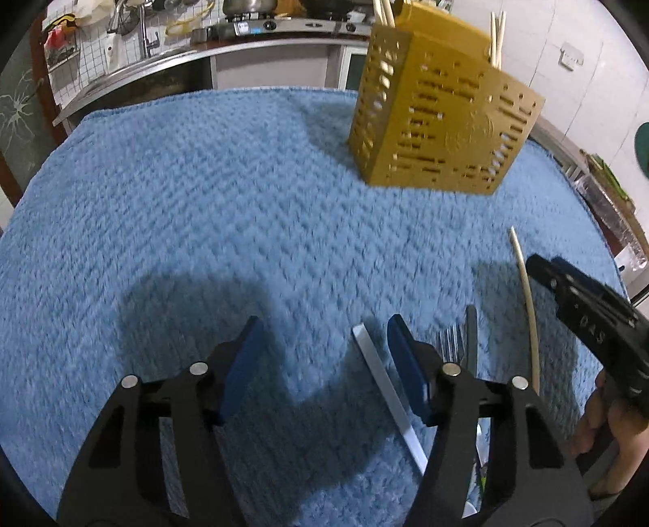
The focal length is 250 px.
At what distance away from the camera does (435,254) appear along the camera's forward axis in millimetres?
169

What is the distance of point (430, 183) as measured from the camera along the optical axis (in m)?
0.20

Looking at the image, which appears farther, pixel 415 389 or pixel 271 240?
pixel 271 240

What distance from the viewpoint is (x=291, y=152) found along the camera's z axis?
0.21 metres

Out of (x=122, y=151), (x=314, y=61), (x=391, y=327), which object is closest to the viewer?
(x=391, y=327)

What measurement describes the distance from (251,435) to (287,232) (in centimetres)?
12.4

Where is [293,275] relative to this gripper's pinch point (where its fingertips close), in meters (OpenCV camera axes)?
(-0.018, -0.025, 0.017)

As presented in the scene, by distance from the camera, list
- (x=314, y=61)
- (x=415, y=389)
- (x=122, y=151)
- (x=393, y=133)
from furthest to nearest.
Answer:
(x=314, y=61), (x=122, y=151), (x=393, y=133), (x=415, y=389)

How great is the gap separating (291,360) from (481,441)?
0.419 feet

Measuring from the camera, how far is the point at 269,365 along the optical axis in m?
0.12

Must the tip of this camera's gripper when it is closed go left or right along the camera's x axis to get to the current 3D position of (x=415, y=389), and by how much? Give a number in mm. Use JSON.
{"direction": "right", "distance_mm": 32}

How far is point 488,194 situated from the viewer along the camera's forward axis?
0.735ft

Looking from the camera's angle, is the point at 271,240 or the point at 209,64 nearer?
the point at 271,240

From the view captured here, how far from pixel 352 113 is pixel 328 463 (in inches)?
13.65

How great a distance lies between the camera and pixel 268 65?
79.9 centimetres

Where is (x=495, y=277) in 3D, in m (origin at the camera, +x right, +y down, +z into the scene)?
(0.135, 0.015, 0.165)

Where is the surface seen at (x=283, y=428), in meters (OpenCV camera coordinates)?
(-0.020, 0.082, 0.100)

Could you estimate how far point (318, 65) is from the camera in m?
0.93

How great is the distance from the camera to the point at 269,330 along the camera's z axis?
0.13m

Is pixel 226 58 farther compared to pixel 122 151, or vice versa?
pixel 226 58

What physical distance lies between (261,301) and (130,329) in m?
0.09

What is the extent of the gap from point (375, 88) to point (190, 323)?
0.675 feet

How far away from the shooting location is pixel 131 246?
14.1 centimetres

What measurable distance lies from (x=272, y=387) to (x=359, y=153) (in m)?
0.20

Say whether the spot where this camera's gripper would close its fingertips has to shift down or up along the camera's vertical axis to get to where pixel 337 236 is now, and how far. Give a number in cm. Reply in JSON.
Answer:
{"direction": "up", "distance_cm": 4.9}

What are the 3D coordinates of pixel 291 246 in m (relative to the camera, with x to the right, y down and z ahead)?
(-0.020, -0.008, 0.158)

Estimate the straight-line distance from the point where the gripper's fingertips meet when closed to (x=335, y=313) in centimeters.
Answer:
1.0
